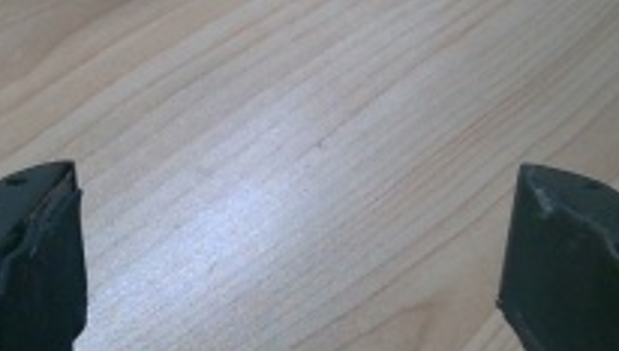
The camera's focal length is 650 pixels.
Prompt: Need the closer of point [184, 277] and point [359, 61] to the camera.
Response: point [184, 277]

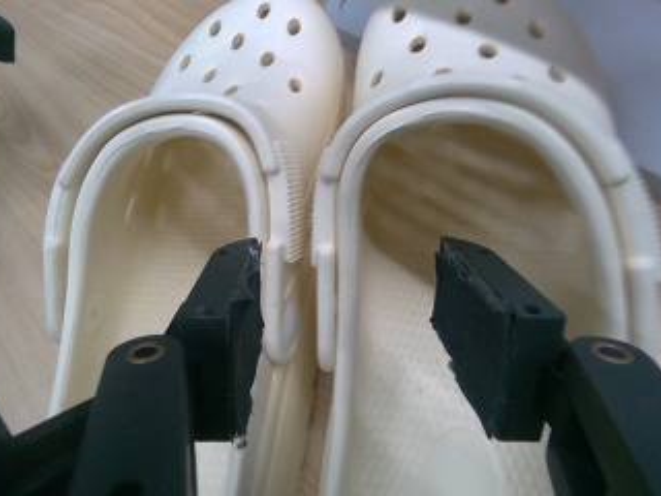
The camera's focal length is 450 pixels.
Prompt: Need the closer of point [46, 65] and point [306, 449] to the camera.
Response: point [306, 449]

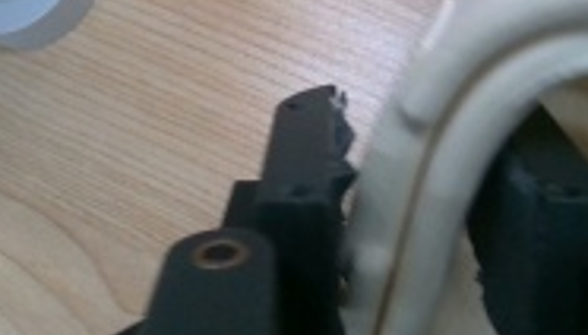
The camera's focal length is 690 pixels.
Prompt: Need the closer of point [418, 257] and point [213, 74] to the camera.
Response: point [418, 257]

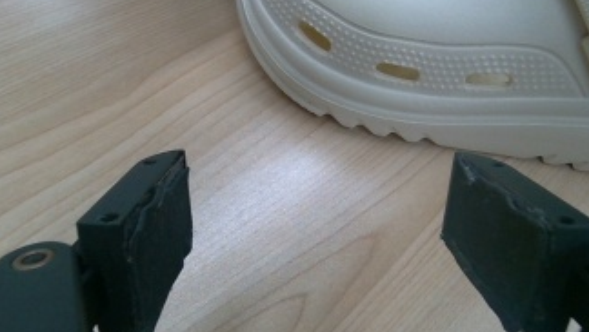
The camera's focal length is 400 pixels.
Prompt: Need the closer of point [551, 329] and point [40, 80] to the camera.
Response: point [551, 329]

